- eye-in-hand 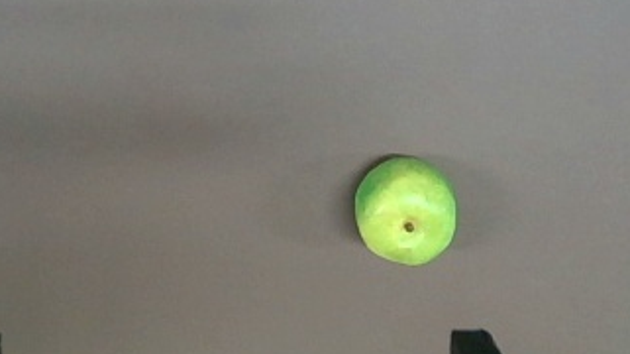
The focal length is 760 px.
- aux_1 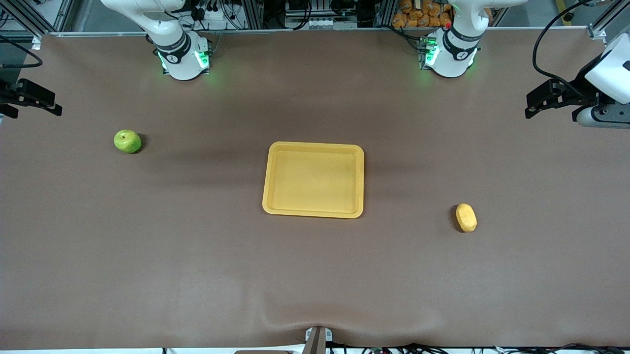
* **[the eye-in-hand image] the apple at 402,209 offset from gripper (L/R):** 11.2 centimeters right.
